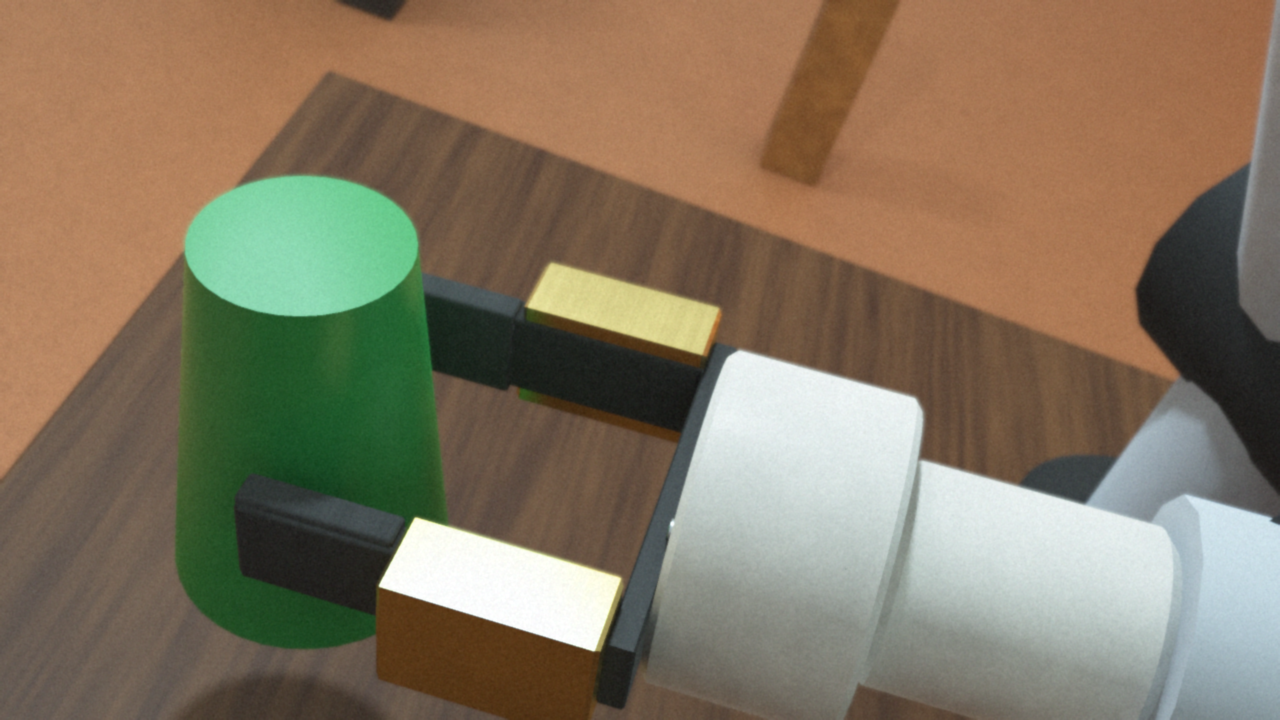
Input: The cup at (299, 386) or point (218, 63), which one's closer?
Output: the cup at (299, 386)
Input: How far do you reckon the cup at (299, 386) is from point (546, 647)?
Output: approximately 7.2 centimetres
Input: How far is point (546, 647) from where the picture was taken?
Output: approximately 26.5 centimetres
